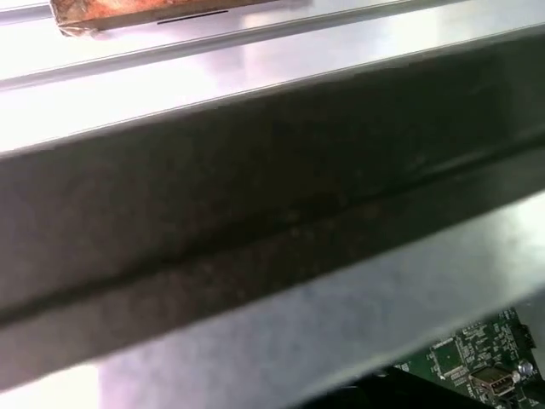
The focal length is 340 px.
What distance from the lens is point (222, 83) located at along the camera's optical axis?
0.658ft

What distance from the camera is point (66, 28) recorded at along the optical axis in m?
0.183

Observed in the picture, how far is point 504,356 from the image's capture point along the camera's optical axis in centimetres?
18.5

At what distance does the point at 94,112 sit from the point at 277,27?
122 millimetres

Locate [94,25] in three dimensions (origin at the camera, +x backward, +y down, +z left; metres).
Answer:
(-0.187, -0.102, 0.099)

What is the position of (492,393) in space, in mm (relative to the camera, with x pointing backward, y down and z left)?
(-180, 100, -119)

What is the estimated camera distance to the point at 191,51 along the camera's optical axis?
20.1 cm

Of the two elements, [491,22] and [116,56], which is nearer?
[116,56]

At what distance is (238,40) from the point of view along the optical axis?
20.8 centimetres

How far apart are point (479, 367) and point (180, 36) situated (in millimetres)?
253

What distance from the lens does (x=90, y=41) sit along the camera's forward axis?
0.622 feet

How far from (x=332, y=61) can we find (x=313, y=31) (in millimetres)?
23

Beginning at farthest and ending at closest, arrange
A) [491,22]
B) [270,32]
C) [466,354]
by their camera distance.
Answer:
1. [491,22]
2. [270,32]
3. [466,354]

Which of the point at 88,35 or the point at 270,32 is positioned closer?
the point at 88,35

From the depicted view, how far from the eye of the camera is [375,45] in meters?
0.223

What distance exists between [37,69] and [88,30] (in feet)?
0.114

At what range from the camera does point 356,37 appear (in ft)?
0.728

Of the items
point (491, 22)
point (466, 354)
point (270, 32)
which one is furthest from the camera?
point (491, 22)

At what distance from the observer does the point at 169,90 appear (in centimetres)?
19.4

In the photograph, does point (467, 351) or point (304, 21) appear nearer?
point (467, 351)

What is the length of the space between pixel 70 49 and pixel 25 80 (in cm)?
2.9

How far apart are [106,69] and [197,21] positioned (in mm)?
61

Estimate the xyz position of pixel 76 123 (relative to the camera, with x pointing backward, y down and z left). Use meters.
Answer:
(-0.182, -0.046, 0.106)
